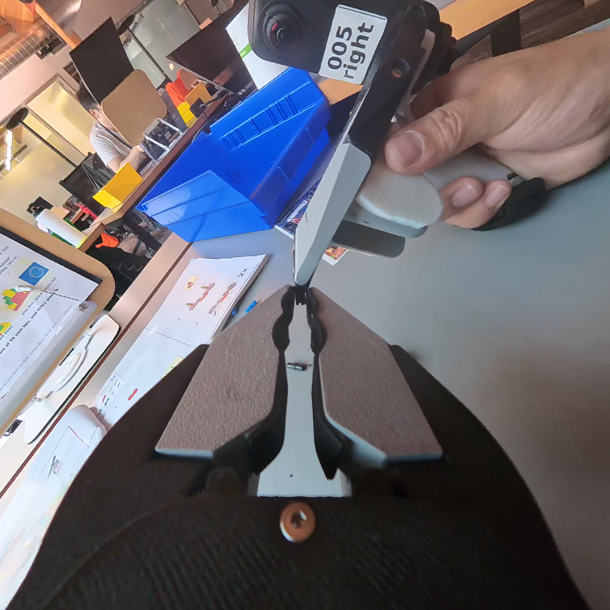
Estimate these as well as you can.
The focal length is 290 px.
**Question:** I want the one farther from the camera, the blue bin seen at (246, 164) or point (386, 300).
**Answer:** The blue bin seen at (246, 164)

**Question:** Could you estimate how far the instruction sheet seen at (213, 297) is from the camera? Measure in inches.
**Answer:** Roughly 14.6in

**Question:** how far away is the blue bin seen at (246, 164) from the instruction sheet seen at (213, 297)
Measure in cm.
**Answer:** Roughly 34.8cm

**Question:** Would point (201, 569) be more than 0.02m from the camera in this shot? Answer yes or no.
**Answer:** Yes

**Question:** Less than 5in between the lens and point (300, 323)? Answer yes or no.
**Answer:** No

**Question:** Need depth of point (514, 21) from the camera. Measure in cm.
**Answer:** Roughly 39.8cm

